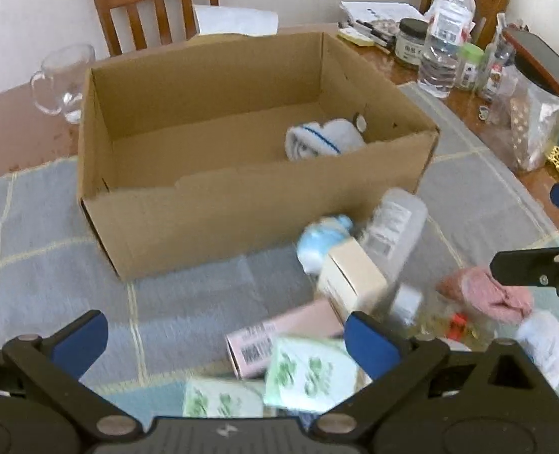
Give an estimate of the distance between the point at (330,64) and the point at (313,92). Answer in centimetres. about 5.4 cm
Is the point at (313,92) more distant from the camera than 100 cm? no
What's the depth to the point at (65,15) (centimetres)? about 83.1 cm
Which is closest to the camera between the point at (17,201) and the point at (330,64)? the point at (17,201)
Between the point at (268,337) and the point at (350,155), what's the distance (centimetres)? about 13.8 cm
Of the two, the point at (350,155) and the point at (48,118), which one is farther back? the point at (48,118)
